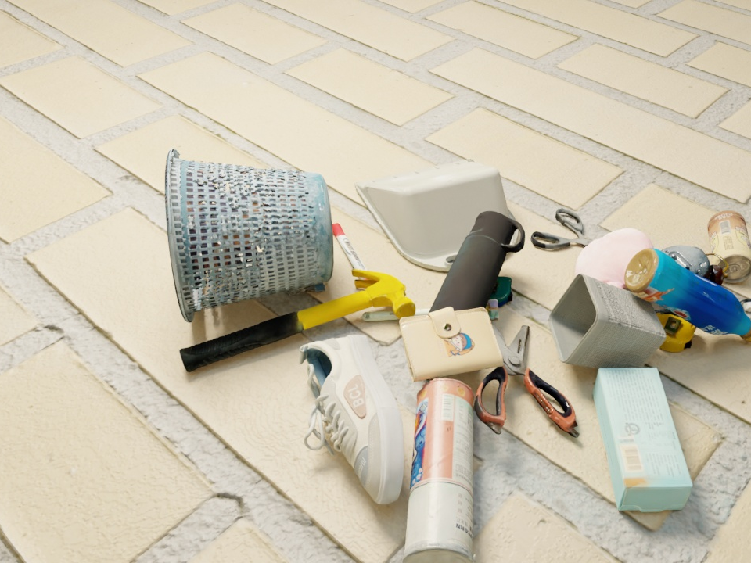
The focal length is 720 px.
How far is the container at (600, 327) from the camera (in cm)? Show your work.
Edge pixels: (550, 328), (663, 328)
Actual size: about 14.5 cm
Size in the image = 663 - 550 = 113 px
Depth = focal length * actual size / size in the image = 720 * 14.5 / 113 = 92.4 cm
